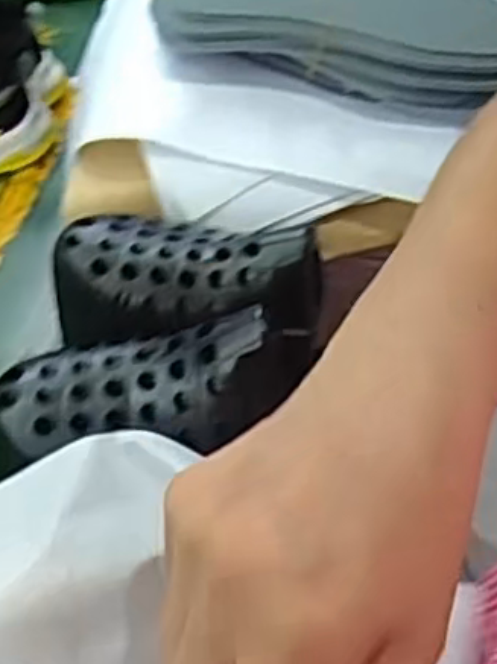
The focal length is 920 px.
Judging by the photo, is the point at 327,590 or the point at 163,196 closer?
the point at 327,590

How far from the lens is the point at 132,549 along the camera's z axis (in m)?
0.29

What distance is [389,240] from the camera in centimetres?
60.3

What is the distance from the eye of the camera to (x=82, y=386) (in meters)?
0.47

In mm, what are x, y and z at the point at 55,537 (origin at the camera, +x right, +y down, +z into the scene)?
(-58, 62, 286)

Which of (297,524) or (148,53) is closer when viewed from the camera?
(297,524)

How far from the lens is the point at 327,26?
2.010 feet

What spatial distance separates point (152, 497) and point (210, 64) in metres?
0.41

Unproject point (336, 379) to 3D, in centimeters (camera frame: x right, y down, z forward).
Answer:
(2.5, 1.3, 26.3)

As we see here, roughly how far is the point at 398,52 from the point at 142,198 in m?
0.20

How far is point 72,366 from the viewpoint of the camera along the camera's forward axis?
481 millimetres

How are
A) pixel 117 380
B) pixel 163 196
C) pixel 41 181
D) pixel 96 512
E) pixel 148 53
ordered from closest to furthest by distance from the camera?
pixel 96 512 → pixel 117 380 → pixel 163 196 → pixel 148 53 → pixel 41 181

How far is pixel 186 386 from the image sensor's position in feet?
1.50

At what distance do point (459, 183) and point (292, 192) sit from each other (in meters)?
0.27

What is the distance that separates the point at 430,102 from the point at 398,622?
451 mm

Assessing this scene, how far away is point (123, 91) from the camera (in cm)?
64.9

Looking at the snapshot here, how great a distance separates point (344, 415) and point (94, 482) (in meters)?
0.10

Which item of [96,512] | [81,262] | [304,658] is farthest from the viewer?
[81,262]

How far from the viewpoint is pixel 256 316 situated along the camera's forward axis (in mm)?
458

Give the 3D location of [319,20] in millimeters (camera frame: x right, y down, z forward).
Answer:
(49, -212, 615)

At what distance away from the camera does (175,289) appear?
1.681ft

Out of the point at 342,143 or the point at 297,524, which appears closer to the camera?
the point at 297,524

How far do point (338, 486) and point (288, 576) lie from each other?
28mm
